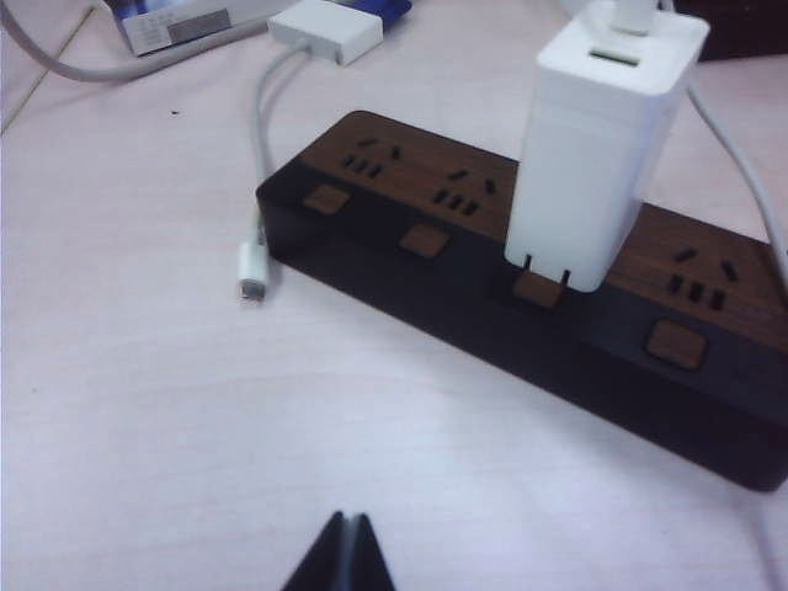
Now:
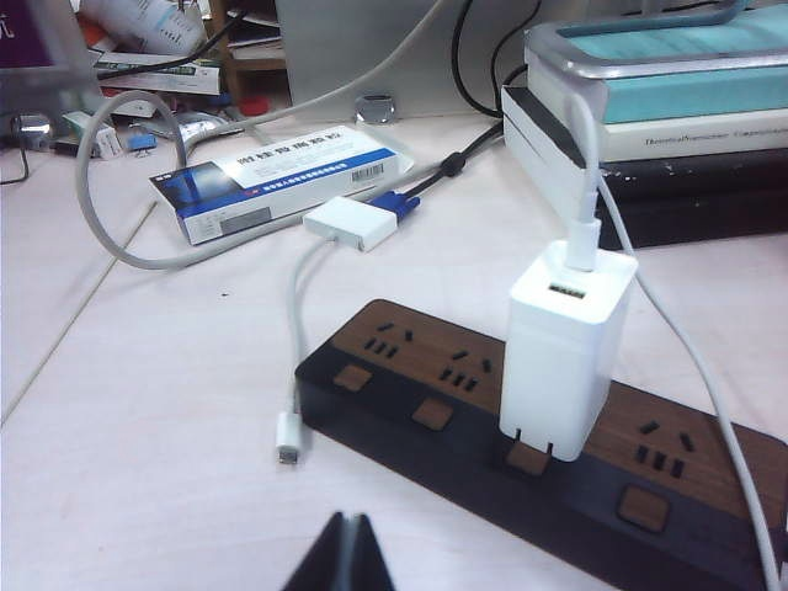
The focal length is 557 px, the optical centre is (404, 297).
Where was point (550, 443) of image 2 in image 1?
[567, 271]
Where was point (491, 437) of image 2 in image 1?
[494, 267]
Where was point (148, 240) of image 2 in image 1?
[83, 52]
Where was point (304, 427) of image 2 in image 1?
[272, 261]
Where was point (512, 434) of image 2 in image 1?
[520, 261]
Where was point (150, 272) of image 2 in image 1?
[87, 86]
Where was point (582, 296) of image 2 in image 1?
[635, 63]
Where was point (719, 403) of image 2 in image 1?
[773, 224]
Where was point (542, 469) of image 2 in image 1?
[554, 302]
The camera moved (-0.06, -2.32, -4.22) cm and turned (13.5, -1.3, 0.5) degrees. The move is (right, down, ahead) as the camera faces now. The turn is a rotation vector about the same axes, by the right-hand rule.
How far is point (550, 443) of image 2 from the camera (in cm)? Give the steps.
Same point in image 1: (567, 271)
Lens distortion: small
Corrected for the turn = (567, 271) rotated by (-13.5, 1.3, -0.5) degrees = (584, 402)
Parallax in y = 402 − 443 = -41 px
Pixels from centre = 402 − 297 = 105 px
Depth = (focal length × move down − pixels from centre × move ahead) / parallax = (557 × (-2.32) − 105 × (-4.22)) / (-41) = (-1292.24 − (-443.1)) / (-41) = -849.14 / (-41) = 20.7 cm
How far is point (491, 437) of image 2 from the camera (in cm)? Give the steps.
Same point in image 1: (494, 267)
Lens distortion: small
Corrected for the turn = (494, 267) rotated by (-13.5, 1.3, -0.5) degrees = (509, 399)
Parallax in y = 399 − 437 = -38 px
Pixels from centre = 399 − 297 = 102 px
Depth = (focal length × move down − pixels from centre × move ahead) / parallax = (557 × (-2.32) − 102 × (-4.22)) / (-38) = (-1292.24 − (-430.44)) / (-38) = -861.8 / (-38) = 22.7 cm
